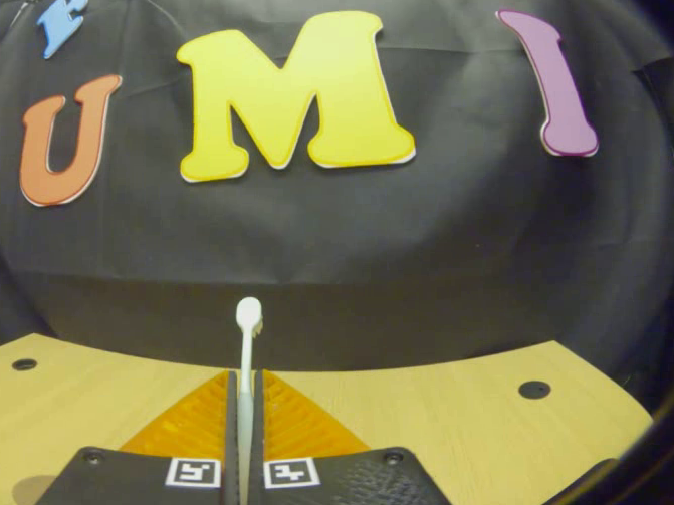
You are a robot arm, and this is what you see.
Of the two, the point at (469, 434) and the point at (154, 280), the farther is the point at (154, 280).
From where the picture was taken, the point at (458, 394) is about 39.2 cm away.
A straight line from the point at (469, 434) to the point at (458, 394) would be 9.2 cm long.
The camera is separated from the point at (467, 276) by 44.4 cm.
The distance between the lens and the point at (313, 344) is 46.3 cm.
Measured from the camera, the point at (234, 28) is 42.3 cm away.
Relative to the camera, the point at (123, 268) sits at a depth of 43.3 cm.
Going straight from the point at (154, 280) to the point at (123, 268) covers 6.5 cm.
